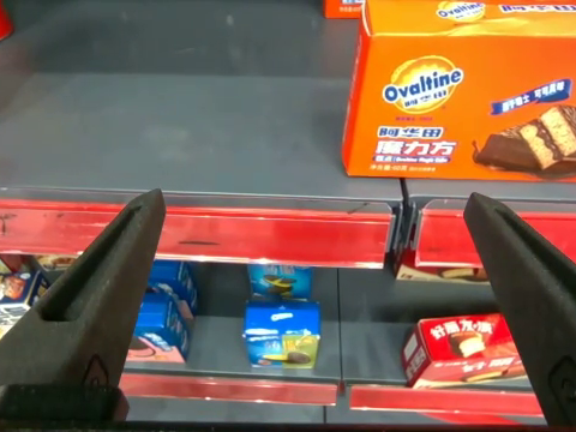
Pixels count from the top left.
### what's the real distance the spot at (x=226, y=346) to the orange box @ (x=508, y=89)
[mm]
467 millimetres

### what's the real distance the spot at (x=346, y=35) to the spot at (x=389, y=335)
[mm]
399 millimetres

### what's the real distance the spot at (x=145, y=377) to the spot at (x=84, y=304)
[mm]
506 millimetres

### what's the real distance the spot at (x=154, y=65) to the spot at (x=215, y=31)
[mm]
70 millimetres

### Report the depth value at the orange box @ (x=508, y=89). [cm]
19.1 centimetres

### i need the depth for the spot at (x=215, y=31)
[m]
0.356 metres

